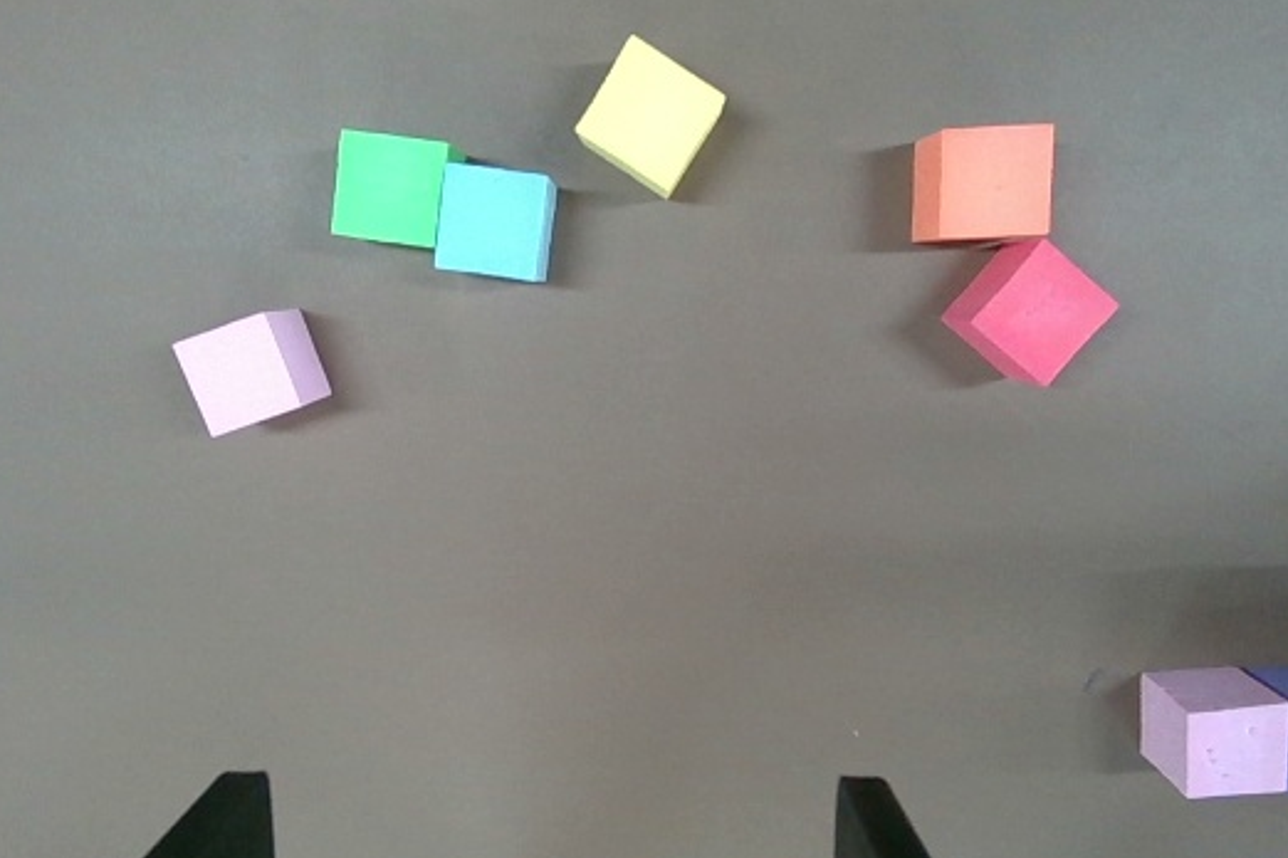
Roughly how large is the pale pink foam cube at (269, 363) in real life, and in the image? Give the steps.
Actual size ≈ 7.8 cm
Edges: (190, 393), (313, 347)
Size in the image = √((313 - 190)² + (393 - 347)²) = 131 px
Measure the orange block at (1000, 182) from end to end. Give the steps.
Actual size ≈ 7.3 cm
Edges: (915, 182), (1051, 182)
Size in the image = 1051 - 915 = 136 px
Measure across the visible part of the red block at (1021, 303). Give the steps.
Actual size ≈ 7.4 cm
Edges: (982, 269), (1077, 352)
Size in the image = √((1077 - 982)² + (352 - 269)²) = 126 px
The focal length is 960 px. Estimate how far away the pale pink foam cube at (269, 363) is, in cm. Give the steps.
Distance from the camera = focal length · actual size / size in the image = 960 · 7.8 / 131 = 57.2 cm
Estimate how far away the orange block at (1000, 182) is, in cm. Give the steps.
Distance from the camera = focal length · actual size / size in the image = 960 · 7.3 / 136 = 51.5 cm
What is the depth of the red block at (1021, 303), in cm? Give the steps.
Distance from the camera = focal length · actual size / size in the image = 960 · 7.4 / 126 = 56.4 cm
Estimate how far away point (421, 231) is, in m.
0.547
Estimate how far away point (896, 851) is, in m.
0.125
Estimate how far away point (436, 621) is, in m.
0.659
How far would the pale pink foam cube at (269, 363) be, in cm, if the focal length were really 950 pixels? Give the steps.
Distance from the camera = focal length · actual size / size in the image = 950 · 7.8 / 131 = 56.6 cm
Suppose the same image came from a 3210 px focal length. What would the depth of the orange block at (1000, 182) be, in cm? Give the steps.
Distance from the camera = focal length · actual size / size in the image = 3210 · 7.3 / 136 = 172.3 cm
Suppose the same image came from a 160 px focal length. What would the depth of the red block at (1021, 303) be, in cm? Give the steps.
Distance from the camera = focal length · actual size / size in the image = 160 · 7.4 / 126 = 9.4 cm
